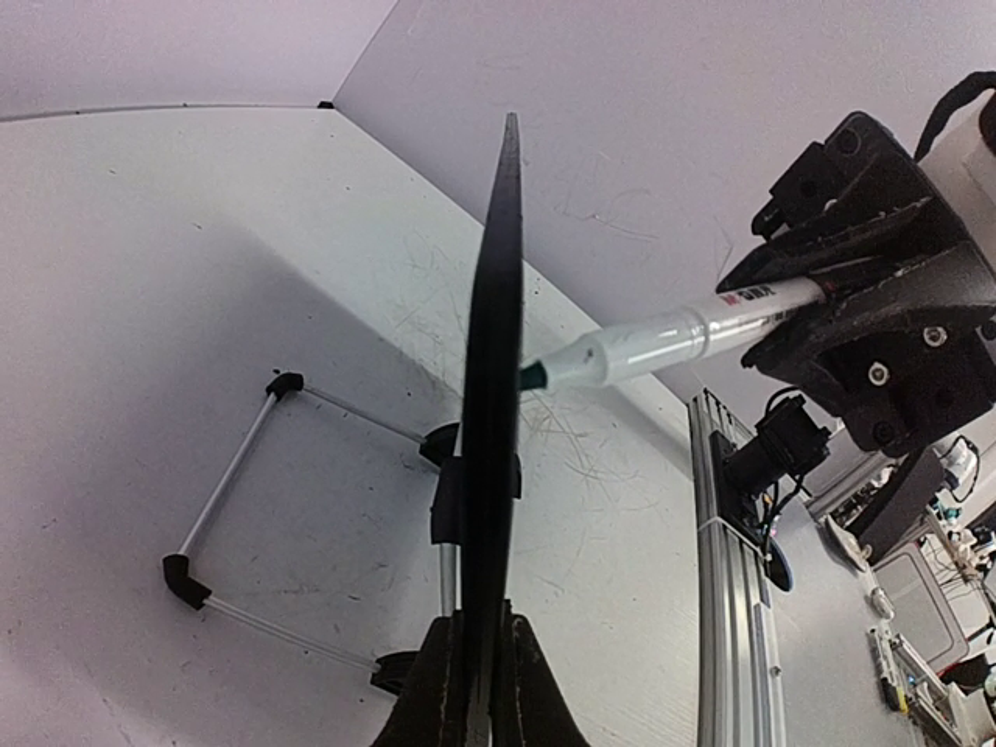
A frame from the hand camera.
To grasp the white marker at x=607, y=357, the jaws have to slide right.
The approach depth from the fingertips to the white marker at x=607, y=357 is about 0.6 cm.
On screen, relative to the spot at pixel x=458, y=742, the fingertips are higher.
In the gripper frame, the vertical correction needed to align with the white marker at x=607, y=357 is 5.6 cm up.
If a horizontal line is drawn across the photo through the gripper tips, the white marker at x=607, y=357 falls above it.
